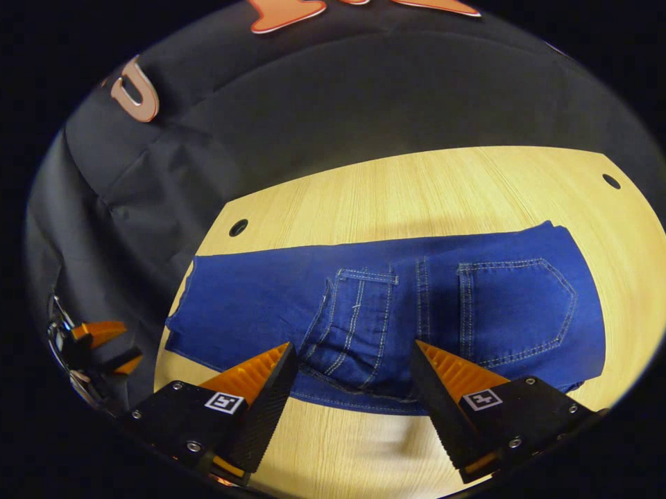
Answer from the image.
camera-to-table at pixel (458, 187) distance: 31.6 cm
the spot at pixel (324, 115) distance from viewpoint: 34.9 cm
range the spot at pixel (365, 207) to the table at pixel (458, 187): 16.7 cm
the spot at pixel (365, 207) camera range: 37.0 cm
the spot at pixel (187, 134) z distance from camera: 37.5 cm
straight-line distance the spot at pixel (227, 204) to the spot at pixel (196, 112): 35.4 cm
